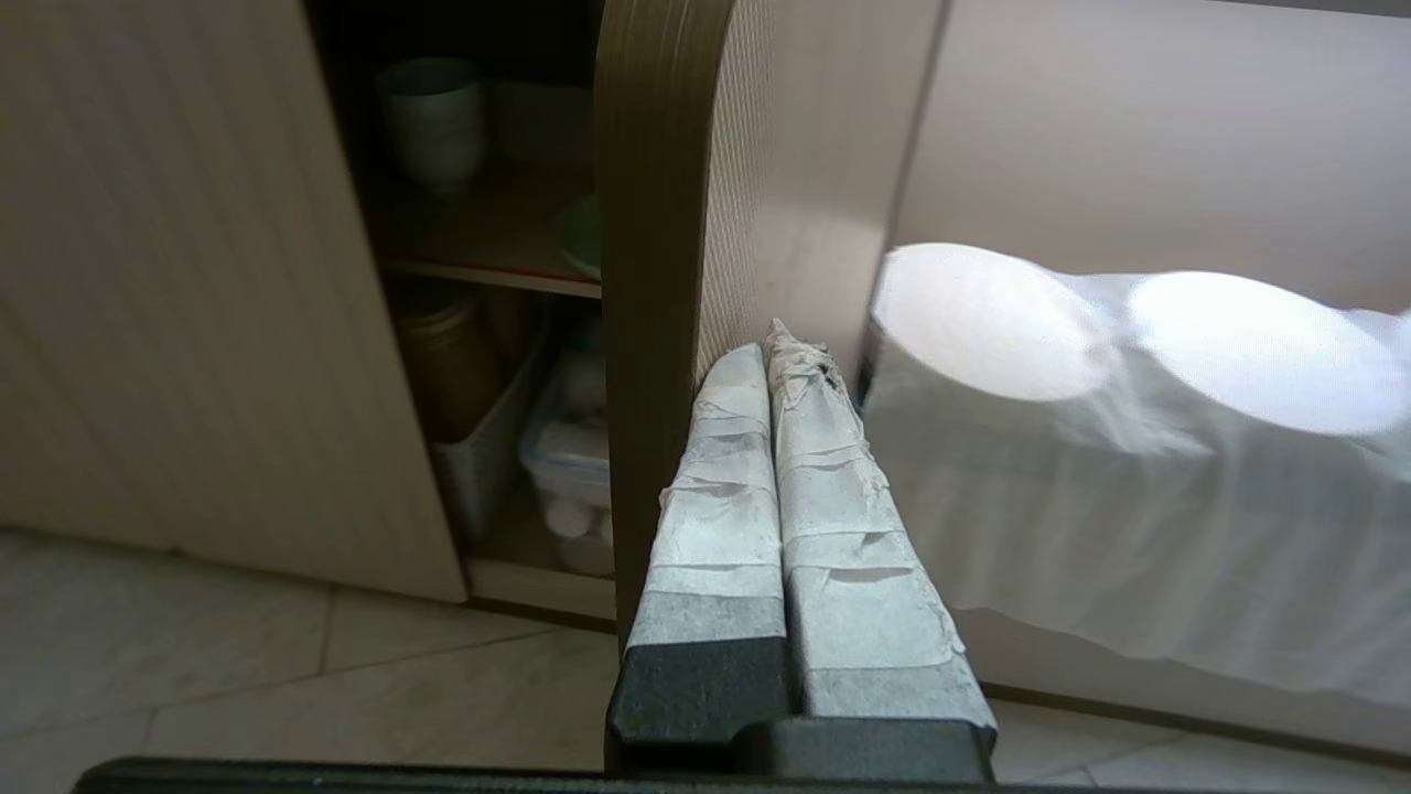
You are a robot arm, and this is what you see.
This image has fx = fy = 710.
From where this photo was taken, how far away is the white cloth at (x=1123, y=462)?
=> 63.5 cm
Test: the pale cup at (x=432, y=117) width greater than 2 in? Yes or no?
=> yes
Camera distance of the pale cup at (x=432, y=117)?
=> 74.1 cm
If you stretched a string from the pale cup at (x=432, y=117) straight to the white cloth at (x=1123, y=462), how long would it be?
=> 76.3 cm
